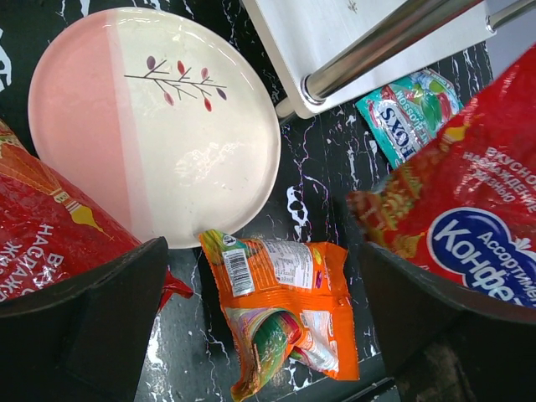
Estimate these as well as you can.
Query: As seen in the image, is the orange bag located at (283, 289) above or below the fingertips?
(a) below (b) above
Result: a
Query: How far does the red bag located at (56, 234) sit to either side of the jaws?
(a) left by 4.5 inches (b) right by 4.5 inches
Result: a
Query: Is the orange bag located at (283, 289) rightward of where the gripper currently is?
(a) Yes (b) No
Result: a
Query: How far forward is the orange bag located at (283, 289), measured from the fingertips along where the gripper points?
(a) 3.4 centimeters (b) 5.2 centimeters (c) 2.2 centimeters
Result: a
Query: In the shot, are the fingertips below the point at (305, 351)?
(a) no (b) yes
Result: a
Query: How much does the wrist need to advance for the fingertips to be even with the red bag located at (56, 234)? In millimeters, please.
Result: 19 millimeters
